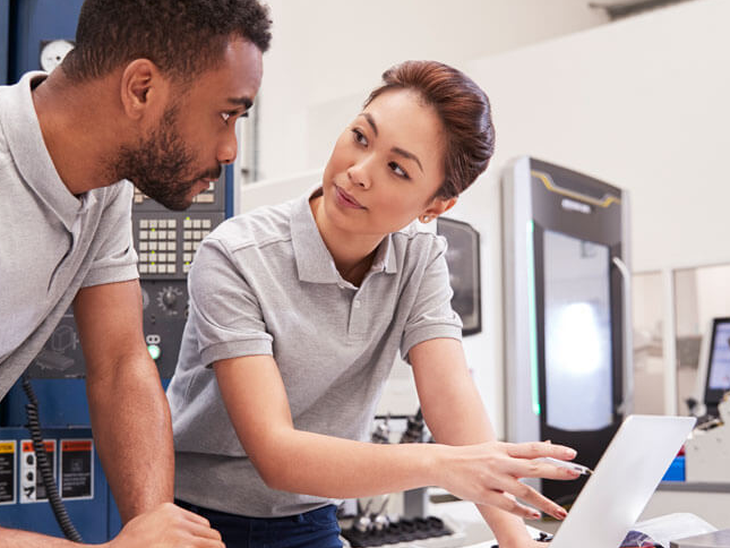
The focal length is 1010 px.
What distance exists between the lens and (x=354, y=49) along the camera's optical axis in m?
7.02

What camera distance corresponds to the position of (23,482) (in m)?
1.87

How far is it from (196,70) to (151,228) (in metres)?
0.85

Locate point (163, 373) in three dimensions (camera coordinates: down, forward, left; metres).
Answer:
(0.20, 2.05, 0.41)

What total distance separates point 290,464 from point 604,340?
2388 millimetres

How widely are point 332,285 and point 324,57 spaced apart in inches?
215

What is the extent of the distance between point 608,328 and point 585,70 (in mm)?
3860

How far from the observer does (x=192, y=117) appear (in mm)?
1265

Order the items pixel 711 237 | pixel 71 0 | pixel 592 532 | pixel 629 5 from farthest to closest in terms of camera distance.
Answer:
pixel 629 5 → pixel 711 237 → pixel 71 0 → pixel 592 532

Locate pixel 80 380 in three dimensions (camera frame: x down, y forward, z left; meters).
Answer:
(0.21, 1.96, 0.55)

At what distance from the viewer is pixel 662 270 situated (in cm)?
650

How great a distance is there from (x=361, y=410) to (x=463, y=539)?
1135mm

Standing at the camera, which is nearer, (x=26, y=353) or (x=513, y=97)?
(x=26, y=353)

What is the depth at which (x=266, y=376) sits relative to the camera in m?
1.37

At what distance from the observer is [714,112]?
6339 mm

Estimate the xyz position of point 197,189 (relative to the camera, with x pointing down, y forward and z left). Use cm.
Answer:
(-11, 134, 22)

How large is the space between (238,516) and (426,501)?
114 cm

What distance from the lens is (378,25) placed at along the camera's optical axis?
23.7 feet

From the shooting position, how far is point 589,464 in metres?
3.27

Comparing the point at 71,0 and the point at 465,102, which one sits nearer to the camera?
the point at 465,102

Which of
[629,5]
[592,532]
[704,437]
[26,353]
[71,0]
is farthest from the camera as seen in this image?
[629,5]

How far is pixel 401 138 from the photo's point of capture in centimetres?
150

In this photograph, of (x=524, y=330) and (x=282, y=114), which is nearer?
(x=524, y=330)
